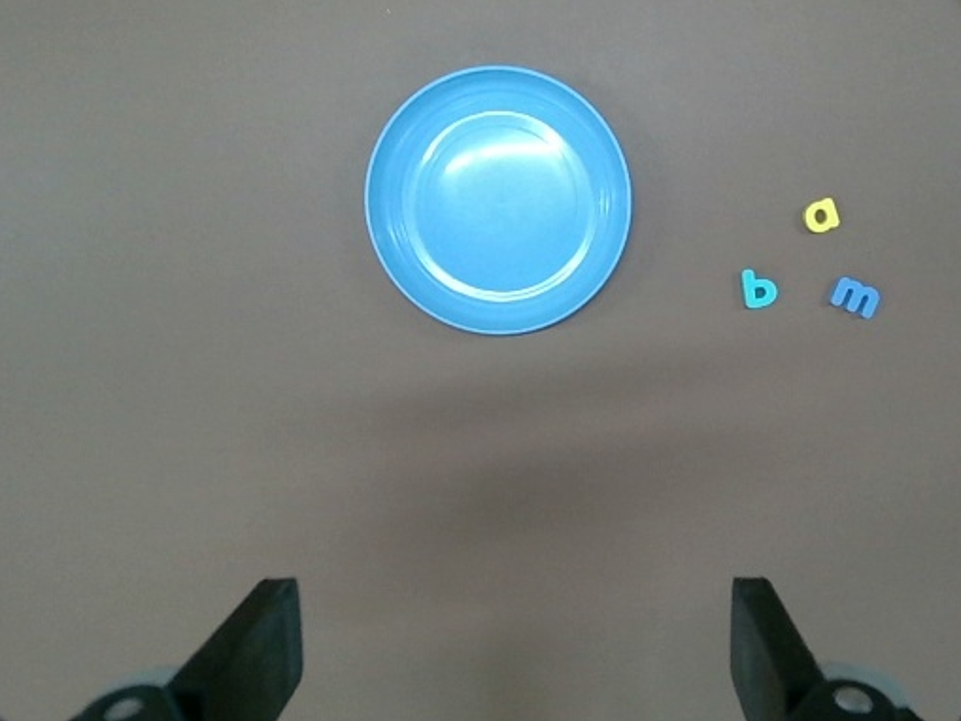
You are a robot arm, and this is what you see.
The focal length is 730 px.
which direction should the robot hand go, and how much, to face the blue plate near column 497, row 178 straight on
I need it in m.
Left 0.042 m and up 0.134 m
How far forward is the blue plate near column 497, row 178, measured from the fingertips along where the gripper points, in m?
0.410 m
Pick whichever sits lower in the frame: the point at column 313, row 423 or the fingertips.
The fingertips
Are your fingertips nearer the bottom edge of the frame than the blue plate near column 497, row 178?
Yes
